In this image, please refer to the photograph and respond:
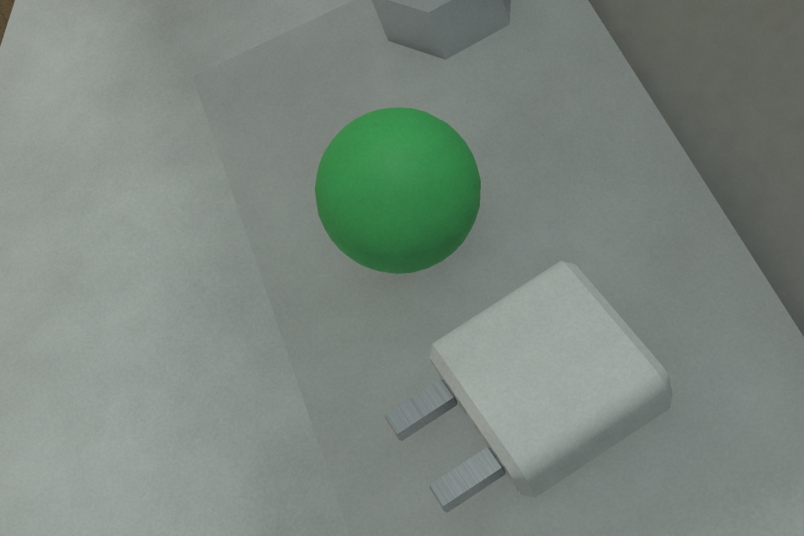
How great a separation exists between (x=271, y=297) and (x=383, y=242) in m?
0.050

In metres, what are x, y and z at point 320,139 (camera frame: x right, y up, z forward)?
(-0.024, 0.038, 0.346)

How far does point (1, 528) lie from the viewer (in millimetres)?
303

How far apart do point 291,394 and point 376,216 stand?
5.5cm

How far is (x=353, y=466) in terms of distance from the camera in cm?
28.4

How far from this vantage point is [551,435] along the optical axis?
25.5 cm

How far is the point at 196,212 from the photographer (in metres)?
0.345

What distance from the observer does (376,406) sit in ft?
0.955

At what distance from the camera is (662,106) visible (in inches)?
12.26

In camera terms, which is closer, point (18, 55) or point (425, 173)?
point (425, 173)

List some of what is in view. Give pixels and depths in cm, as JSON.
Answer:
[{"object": "charger", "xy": [538, 385], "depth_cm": 26.2}]

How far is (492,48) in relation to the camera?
1.138ft

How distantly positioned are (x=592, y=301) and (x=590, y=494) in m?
0.044

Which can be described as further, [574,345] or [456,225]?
[456,225]

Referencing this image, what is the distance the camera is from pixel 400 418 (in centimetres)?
27.5

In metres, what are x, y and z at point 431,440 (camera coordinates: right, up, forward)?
(0.007, -0.042, 0.282)

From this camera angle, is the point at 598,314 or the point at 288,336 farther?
the point at 288,336
